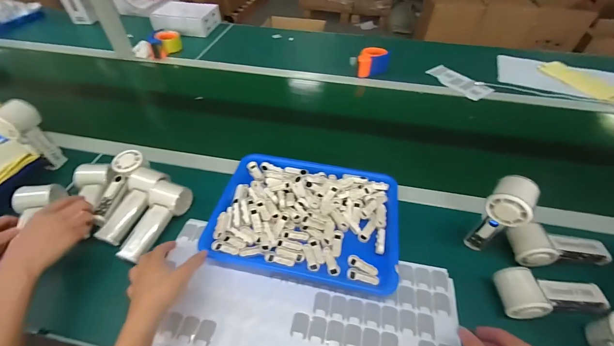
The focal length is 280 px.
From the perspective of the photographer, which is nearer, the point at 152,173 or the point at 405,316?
the point at 405,316

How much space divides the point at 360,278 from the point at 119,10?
1.70 m

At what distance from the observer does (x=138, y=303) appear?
14.09 inches

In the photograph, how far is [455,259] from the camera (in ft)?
1.90

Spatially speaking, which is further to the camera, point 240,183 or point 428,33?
point 428,33

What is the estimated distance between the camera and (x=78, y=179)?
21.00 inches

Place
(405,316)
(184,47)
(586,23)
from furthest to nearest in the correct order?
(586,23), (184,47), (405,316)

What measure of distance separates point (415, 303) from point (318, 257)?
0.17 meters

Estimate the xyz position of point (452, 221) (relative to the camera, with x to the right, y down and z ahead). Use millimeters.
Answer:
(308, 103, 587)

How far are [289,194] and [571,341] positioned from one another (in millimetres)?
495

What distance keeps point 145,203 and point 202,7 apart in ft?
2.94

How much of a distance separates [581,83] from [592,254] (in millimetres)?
676

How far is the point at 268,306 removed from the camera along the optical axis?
430mm

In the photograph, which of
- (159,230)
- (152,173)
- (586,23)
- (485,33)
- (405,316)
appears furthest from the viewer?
(586,23)

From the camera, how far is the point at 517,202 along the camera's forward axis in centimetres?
38.6

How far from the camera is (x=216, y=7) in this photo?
1149mm

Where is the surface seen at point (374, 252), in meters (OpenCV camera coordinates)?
(0.118, 0.138, 0.483)

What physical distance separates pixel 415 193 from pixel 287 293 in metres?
0.38

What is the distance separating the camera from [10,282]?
37.2cm

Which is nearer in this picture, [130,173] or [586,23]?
[130,173]

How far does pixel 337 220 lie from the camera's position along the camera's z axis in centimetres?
51.6

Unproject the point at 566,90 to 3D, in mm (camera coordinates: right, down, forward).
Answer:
(824, -260, 879)

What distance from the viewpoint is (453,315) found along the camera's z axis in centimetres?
42.2
